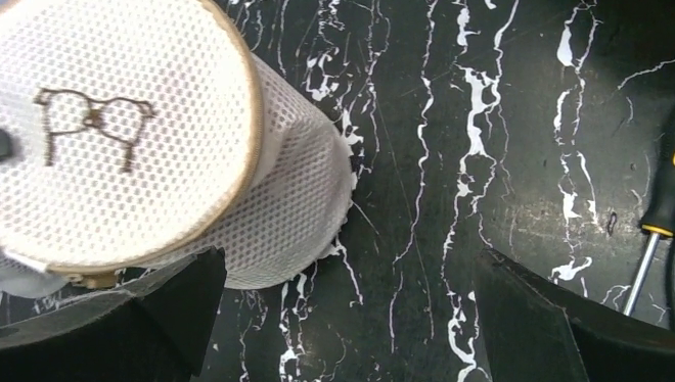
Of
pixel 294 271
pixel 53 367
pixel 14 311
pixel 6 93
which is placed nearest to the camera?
pixel 53 367

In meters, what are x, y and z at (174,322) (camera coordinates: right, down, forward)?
(-0.041, 0.033, 0.113)

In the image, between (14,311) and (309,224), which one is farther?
(14,311)

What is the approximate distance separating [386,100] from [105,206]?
199mm

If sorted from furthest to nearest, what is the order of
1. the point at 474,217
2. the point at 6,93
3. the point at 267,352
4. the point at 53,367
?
1. the point at 267,352
2. the point at 474,217
3. the point at 6,93
4. the point at 53,367

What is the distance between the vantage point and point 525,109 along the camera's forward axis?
278mm

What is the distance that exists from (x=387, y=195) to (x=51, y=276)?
32.2 cm

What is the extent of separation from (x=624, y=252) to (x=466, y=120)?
126 mm

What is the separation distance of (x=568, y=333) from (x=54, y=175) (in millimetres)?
238

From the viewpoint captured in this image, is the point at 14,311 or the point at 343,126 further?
the point at 14,311

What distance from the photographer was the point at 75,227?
0.736ft

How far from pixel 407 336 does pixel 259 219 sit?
0.411ft

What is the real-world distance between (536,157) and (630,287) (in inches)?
3.59

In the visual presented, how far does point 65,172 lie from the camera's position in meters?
0.228

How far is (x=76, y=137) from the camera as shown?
0.753 ft

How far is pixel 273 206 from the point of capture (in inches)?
10.33

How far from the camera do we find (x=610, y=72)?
0.256m

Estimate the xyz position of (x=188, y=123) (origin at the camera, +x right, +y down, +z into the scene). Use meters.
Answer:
(-0.075, -0.034, 0.231)

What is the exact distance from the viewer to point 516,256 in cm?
26.4

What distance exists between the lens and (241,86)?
9.11 inches

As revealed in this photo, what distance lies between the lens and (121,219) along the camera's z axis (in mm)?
226

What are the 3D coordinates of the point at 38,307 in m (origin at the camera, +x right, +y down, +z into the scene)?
(-0.330, 0.130, 0.507)

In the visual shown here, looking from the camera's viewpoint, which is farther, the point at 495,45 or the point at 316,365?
the point at 316,365
